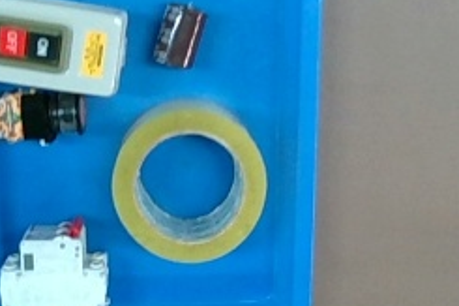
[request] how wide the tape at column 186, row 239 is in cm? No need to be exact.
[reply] 11 cm
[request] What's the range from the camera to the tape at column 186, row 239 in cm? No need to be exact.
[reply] 53 cm
